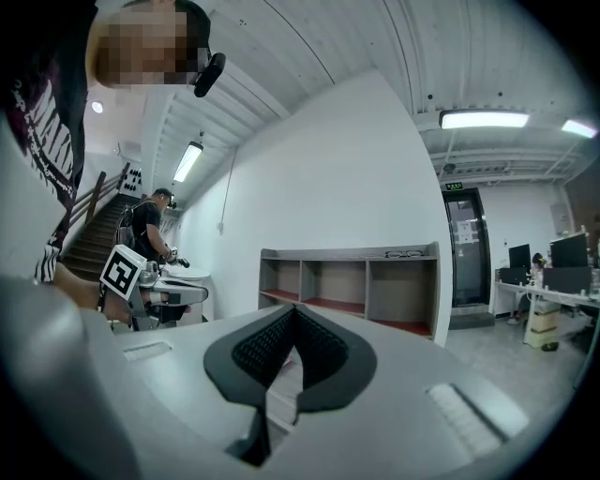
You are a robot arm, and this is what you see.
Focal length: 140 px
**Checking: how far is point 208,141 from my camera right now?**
Somewhere near 167.1 cm.

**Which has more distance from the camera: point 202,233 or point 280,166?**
Point 202,233, I'd say.

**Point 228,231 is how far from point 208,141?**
Just about 150.2 cm.

